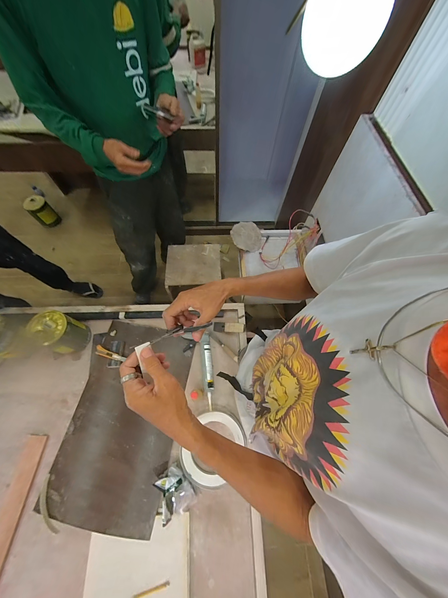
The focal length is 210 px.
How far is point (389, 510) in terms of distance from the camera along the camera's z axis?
0.538 ft

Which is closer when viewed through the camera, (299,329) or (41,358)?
(299,329)

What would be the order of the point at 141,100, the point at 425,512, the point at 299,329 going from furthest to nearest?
the point at 141,100, the point at 299,329, the point at 425,512

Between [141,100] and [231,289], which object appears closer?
[231,289]

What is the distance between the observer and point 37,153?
123.0 centimetres

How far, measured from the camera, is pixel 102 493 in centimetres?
80.5

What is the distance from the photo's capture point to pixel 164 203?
1.188m

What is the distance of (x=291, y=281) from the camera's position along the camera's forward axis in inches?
17.73

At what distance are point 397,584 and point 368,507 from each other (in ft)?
0.150

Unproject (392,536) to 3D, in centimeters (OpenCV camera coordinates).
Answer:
(13.6, 19.1, 16.6)

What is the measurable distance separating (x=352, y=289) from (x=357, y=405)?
130mm

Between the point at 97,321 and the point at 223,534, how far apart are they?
42.73 inches

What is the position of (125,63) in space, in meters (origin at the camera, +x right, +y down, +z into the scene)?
(-0.313, -0.745, 0.653)

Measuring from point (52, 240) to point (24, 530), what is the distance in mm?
1783

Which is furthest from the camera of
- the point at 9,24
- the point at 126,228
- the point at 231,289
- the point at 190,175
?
the point at 190,175

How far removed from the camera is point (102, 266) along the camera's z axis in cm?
167.6

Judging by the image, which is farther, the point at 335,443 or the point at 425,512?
the point at 335,443

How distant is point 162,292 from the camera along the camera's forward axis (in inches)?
64.03

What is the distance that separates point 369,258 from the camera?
253mm

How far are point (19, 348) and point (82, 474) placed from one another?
629 mm

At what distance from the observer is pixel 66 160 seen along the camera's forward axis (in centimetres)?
131.2

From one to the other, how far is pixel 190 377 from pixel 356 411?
3.086 feet

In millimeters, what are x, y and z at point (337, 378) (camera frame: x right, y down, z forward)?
(126, 89, 230)
